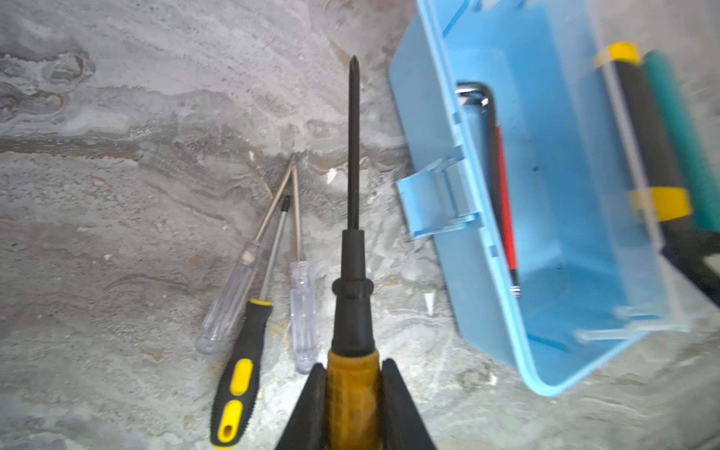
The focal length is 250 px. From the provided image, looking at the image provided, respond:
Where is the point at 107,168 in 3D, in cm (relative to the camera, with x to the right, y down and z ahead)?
(-16.3, -4.0, 16.8)

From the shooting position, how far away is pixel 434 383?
0.216 m

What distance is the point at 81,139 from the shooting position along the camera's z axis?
166 millimetres

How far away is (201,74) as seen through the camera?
18.8cm

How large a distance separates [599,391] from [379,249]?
0.284 meters

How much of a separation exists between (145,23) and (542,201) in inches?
14.65

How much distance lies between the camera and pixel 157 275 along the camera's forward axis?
171 mm

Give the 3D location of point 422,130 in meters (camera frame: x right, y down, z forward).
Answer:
(0.054, -0.073, 0.193)

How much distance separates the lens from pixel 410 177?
20.7 cm

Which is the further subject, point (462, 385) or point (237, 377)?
point (462, 385)

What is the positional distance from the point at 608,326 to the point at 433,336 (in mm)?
129

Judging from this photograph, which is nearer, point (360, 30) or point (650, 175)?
point (650, 175)

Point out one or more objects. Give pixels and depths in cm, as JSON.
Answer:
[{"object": "wooden-handled screwdriver", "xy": [353, 273], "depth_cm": 9.5}]

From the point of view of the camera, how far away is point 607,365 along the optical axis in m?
0.272

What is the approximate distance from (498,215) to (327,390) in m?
0.220

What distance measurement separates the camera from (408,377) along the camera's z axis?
210 mm

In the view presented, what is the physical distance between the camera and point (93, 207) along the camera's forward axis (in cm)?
16.4

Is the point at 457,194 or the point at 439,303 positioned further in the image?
the point at 439,303
